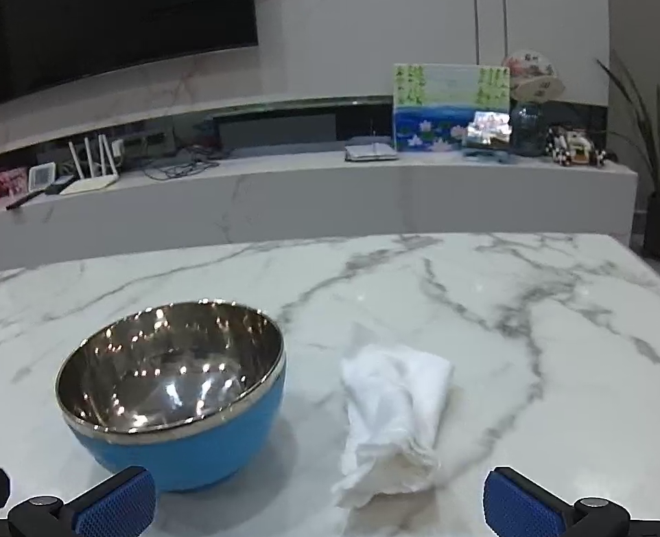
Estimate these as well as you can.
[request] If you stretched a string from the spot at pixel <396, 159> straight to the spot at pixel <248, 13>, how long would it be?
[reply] about 2.1 feet
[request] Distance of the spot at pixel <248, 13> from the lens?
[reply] about 4.7 feet
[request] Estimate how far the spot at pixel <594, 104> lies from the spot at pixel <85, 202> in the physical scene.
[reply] about 5.6 feet
